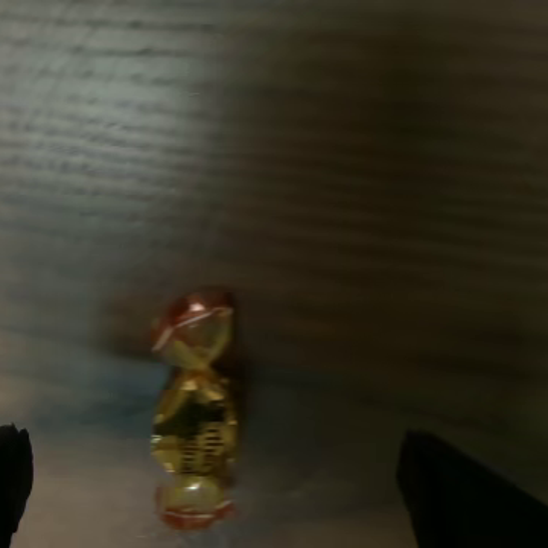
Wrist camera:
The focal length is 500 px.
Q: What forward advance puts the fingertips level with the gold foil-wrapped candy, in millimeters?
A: Approximately 12 mm
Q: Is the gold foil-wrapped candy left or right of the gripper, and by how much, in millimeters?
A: 6 mm to the left
